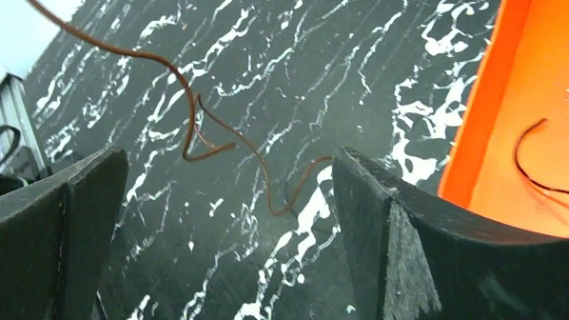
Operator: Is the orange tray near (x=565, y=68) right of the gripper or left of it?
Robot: right
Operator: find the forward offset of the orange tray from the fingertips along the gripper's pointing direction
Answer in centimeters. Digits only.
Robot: 6.8
